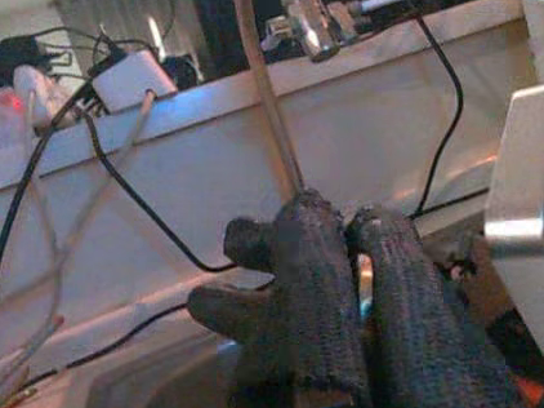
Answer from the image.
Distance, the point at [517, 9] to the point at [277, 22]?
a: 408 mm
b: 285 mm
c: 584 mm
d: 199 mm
a: 408 mm
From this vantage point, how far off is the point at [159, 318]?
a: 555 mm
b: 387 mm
a: 555 mm
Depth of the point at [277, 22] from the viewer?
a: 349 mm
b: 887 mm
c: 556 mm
a: 349 mm
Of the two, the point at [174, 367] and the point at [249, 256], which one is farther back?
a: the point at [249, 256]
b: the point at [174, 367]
b: the point at [174, 367]
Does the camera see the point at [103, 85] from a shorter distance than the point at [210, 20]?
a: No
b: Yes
b: Yes
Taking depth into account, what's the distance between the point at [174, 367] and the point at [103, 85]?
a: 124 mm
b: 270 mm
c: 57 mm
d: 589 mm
b: 270 mm
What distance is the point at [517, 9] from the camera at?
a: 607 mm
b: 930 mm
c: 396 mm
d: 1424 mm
a: 607 mm
